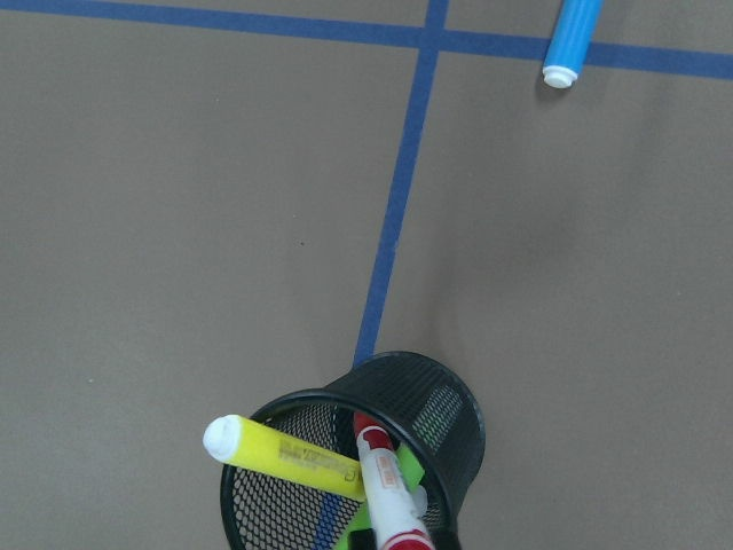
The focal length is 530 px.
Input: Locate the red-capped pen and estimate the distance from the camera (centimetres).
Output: column 385, row 488, 17 centimeters
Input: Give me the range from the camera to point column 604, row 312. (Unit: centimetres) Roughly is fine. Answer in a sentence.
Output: From the lens, point column 604, row 312 is about 24 centimeters away.
